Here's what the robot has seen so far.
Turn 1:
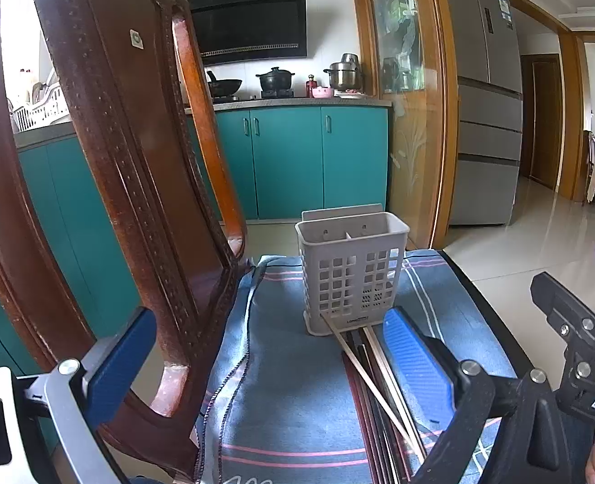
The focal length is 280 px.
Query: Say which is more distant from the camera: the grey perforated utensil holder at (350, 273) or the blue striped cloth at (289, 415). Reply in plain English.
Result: Of the grey perforated utensil holder at (350, 273) and the blue striped cloth at (289, 415), the camera is farther from the grey perforated utensil holder.
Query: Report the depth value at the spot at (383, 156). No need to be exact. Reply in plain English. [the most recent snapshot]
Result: Looking through the camera, the spot at (383, 156) is about 1.58 metres away.
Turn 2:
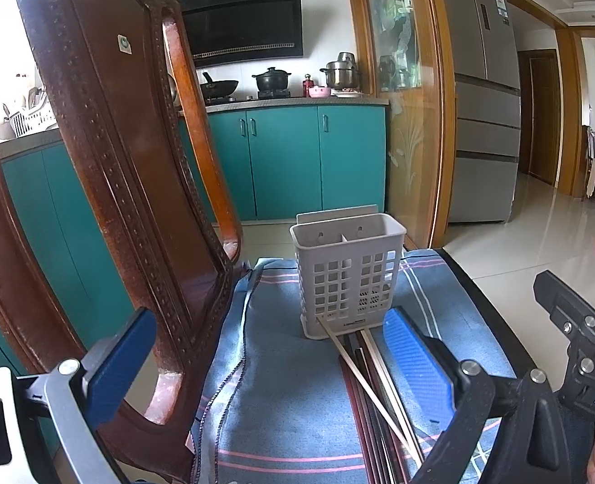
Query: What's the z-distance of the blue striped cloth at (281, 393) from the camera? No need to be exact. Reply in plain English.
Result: In camera coordinates, the blue striped cloth at (281, 393) has a depth of 0.30 metres.
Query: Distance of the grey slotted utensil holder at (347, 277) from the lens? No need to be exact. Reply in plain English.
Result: The distance from the camera to the grey slotted utensil holder at (347, 277) is 0.34 metres.
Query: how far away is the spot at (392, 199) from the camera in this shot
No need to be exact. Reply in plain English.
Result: The distance from the camera to the spot at (392, 199) is 1.72 metres.
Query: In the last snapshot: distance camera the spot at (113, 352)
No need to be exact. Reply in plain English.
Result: From where the picture was taken, the spot at (113, 352) is about 0.07 metres away.
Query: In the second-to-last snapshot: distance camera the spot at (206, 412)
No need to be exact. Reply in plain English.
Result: The z-distance from the camera to the spot at (206, 412) is 0.26 metres.
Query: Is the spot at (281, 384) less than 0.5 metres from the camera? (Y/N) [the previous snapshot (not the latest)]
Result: Y
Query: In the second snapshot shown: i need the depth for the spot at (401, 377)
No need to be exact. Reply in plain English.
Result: The spot at (401, 377) is at a depth of 0.31 metres.
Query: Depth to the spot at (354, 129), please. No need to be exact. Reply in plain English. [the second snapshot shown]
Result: Relative to the camera, the spot at (354, 129) sits at a depth of 1.51 metres.
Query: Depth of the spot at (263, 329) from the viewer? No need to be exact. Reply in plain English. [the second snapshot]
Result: The camera is separated from the spot at (263, 329) by 0.40 metres.
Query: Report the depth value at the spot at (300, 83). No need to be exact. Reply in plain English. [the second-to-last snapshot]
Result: The image puts the spot at (300, 83) at a depth of 1.80 metres.
